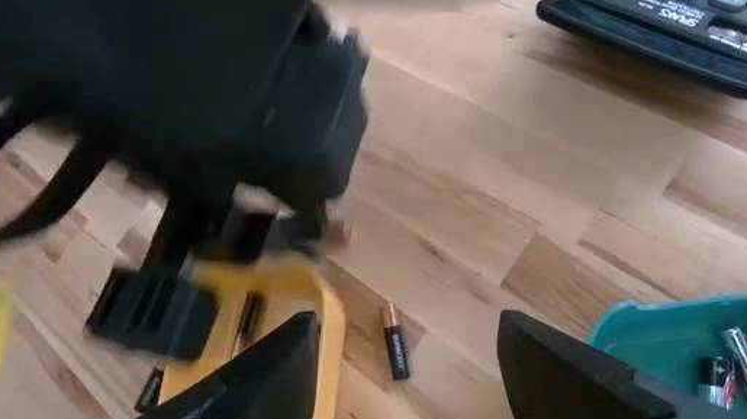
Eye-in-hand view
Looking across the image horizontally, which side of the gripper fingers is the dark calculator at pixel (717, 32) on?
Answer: Right
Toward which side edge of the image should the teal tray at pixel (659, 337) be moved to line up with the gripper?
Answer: Left
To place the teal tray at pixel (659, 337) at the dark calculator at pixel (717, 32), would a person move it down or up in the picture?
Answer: Up
